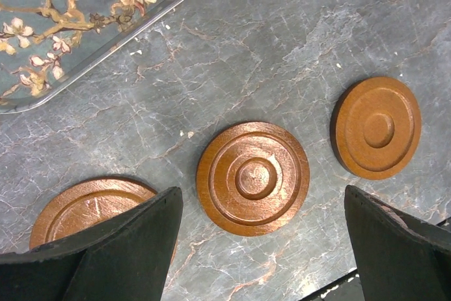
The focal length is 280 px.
Query: Pushing the orange coaster seen at [99, 199] rightward: does that bring it nearer the image centre?
Result: yes
Query: Which way should a virtual pan shift the view, right or left, so that the floral rectangular tray seen at [51, 37] drifts toward the centre?
Result: left
Query: If the image were mistakenly rotated 180 degrees, which side of centre would the orange coaster seen at [99, 199] land on, right or left?
Result: right
Query: Compared with the spot now at the image centre, does the floral rectangular tray seen at [51, 37] slip out of the picture earlier or later when the camera turns left?
Result: later
